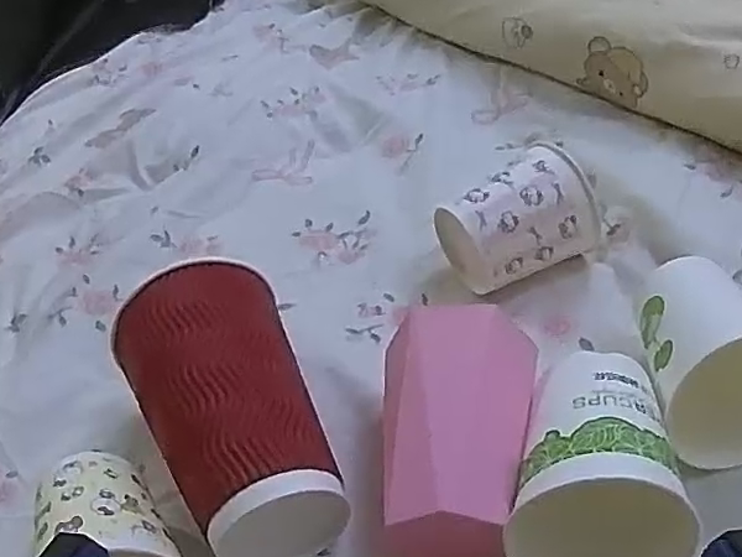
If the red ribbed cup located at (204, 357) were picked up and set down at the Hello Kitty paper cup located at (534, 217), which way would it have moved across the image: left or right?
Right.

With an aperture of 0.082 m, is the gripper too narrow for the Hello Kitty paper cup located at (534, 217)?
No.

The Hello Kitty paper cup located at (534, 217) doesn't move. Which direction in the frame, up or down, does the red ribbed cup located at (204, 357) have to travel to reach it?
Up.

